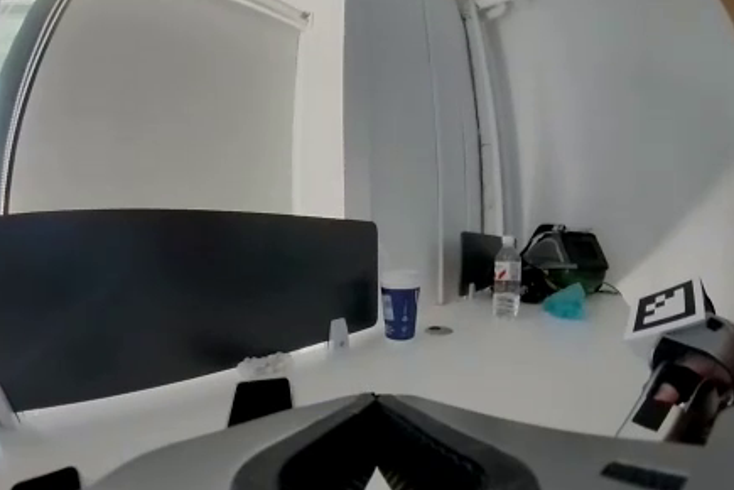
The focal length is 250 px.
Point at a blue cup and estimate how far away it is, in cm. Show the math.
Pixel: (400, 286)
Opposite edges: (400, 271), (400, 340)
Size in pixels = 340 - 271 = 69 px
True size ~ 13.8 cm
Depth = focal length * true size / size in pixels = 250 * 13.8 / 69 = 50.0 cm
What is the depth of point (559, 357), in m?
0.39
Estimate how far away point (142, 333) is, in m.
0.25
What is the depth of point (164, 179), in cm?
43.7
